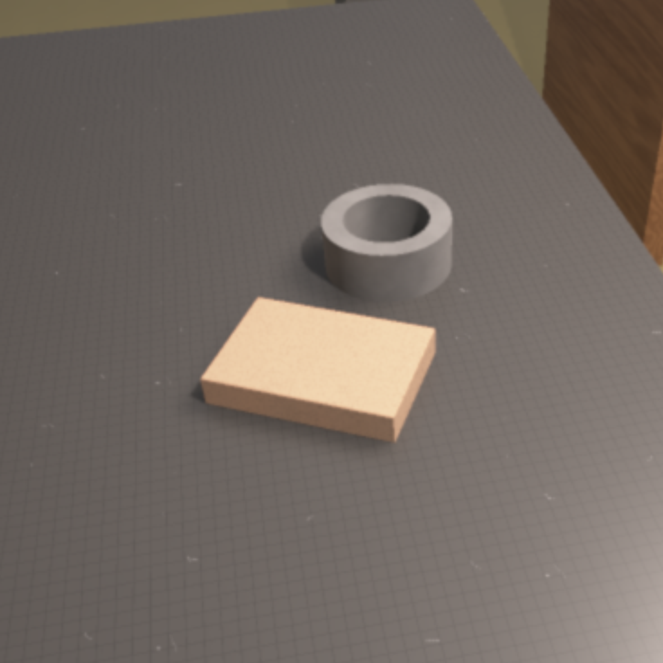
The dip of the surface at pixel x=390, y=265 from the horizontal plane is 90 deg.
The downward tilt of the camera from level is 39 deg.
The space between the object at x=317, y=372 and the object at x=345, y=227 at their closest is 5.2 cm.
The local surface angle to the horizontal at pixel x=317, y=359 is 0 deg.
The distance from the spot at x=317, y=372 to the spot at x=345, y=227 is 16.2 cm.
